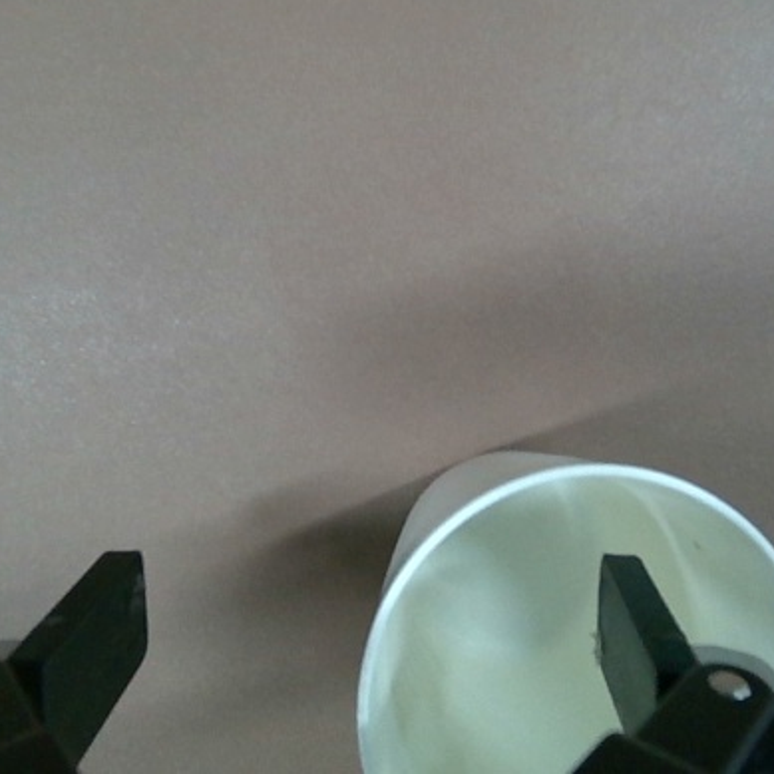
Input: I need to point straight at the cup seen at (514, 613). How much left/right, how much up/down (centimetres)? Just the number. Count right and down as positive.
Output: +3.5, +2.4
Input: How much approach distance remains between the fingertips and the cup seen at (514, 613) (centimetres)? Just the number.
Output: 3.9
